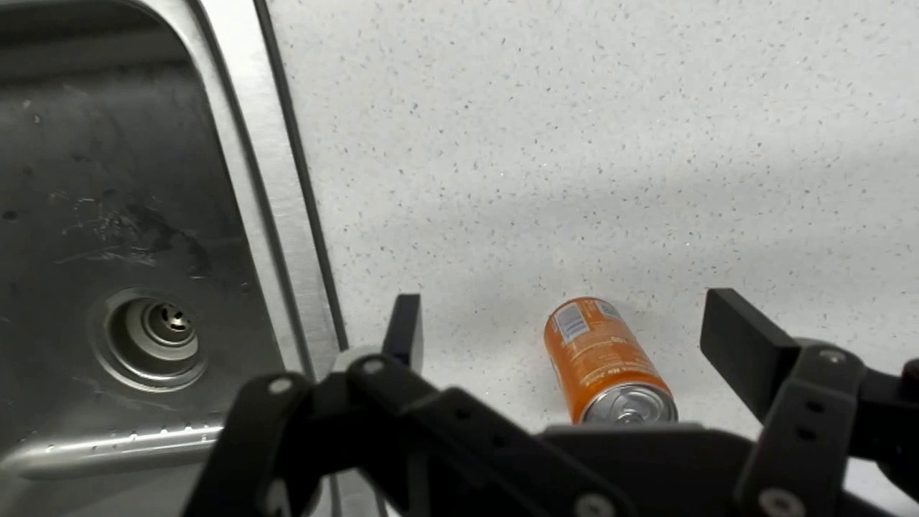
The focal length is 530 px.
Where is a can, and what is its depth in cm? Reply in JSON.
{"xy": [611, 383], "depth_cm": 28.4}
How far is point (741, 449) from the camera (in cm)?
9.3
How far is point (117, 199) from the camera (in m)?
0.447
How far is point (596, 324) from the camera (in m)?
0.336
